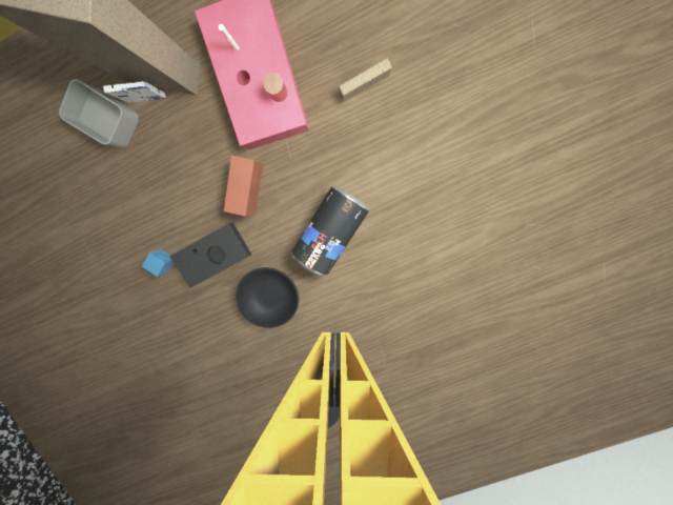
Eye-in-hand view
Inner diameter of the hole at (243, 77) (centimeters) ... 2
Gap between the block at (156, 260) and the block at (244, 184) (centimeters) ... 13
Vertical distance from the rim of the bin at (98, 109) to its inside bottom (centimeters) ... 3
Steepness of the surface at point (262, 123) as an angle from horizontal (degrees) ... 0
